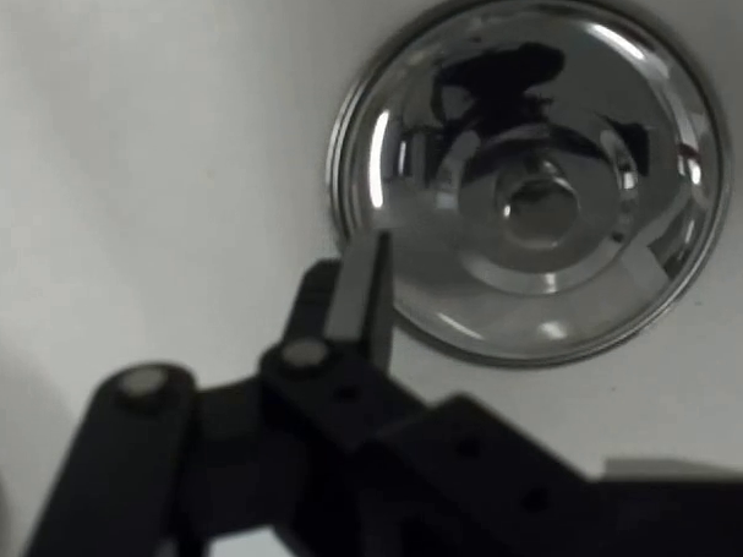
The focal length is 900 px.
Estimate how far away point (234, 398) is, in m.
0.116
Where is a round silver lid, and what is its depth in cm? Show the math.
Position in the image: (529, 142)
Edges: (422, 18), (643, 326)
Size in the image = sqrt((643 - 422)^2 + (326 - 18)^2) = 379 px
Physical size ≈ 9.3 cm
Distance from the camera = focal length * physical size / size in the image = 900 * 9.3 / 379 = 22.1 cm
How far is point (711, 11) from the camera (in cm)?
20.4
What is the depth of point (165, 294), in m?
0.213
